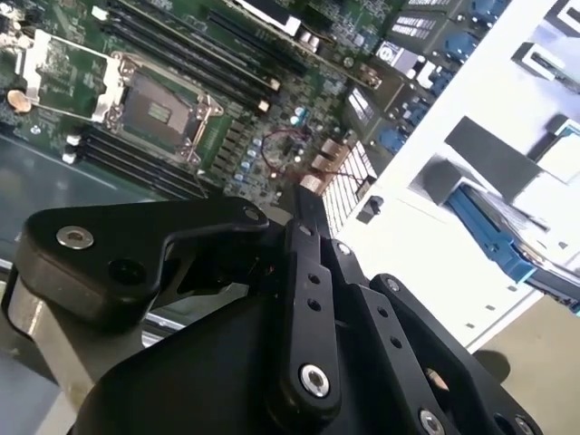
Figure out whether the surface at [192, 213] or the surface at [304, 100] is nearer the camera. Format: JSON
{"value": "surface at [192, 213]"}
Depth to the surface at [220, 104], please. (Unit: meters) Format: JSON
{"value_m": 0.325}
Guess how far the surface at [419, 113] is from the lens. (Unit: meters) Format: JSON
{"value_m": 0.204}
How far away does the surface at [548, 104] sit from the point where this was shot? (Unit: meters) Format: JSON
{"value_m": 0.337}
How far off is the surface at [342, 305] from whoever took this picture? (Unit: meters) Format: JSON
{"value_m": 0.100}
How far would I have to move to get from the surface at [419, 113] to the surface at [220, 104] in a straight line? (Unit: meters) Format: JSON
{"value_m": 0.188}
How far from the camera would you say the surface at [558, 382] is? (Unit: meters) Format: JSON
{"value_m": 1.917}
what is distance between the surface at [192, 213] and the surface at [342, 305]
(Unit: meters) Format: JSON
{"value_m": 0.048}
